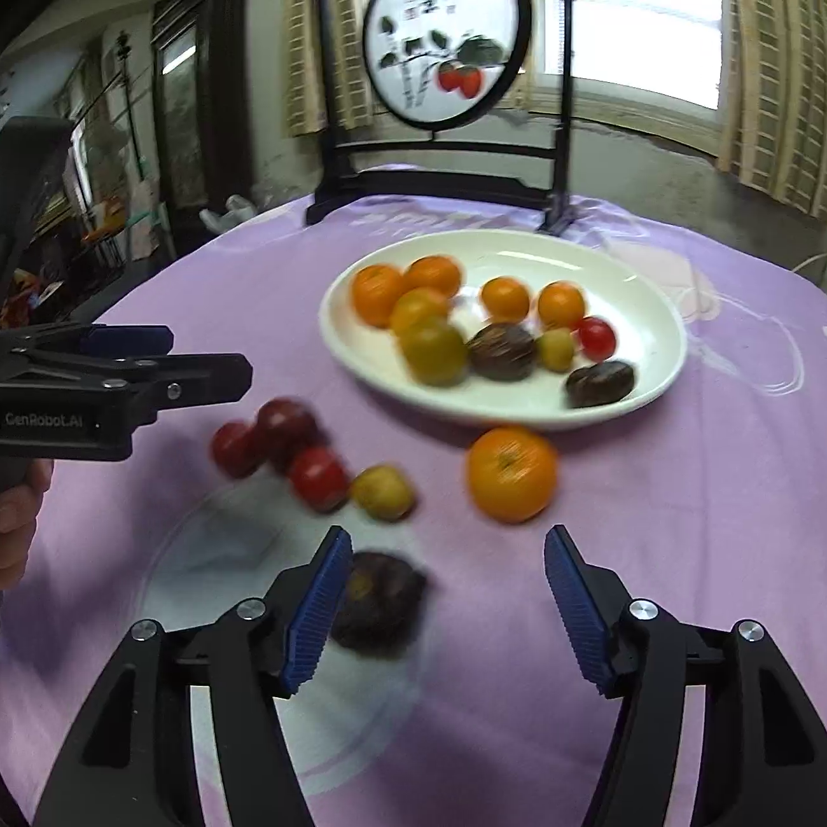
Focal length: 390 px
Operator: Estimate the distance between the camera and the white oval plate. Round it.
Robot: 28 centimeters
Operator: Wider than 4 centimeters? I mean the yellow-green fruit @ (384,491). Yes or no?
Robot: no
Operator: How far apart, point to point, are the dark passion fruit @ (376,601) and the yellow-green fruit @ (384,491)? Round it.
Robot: 5 centimeters
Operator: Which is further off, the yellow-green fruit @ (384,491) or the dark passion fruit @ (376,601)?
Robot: the yellow-green fruit
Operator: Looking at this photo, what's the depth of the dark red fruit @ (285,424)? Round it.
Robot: 18 centimeters
